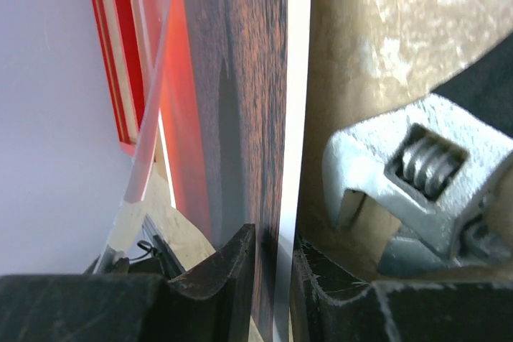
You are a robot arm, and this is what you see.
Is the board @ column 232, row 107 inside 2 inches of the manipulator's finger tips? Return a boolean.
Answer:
false
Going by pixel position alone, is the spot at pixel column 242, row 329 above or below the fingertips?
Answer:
below
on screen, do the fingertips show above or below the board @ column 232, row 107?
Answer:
below
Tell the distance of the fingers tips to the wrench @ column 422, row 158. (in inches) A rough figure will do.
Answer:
3
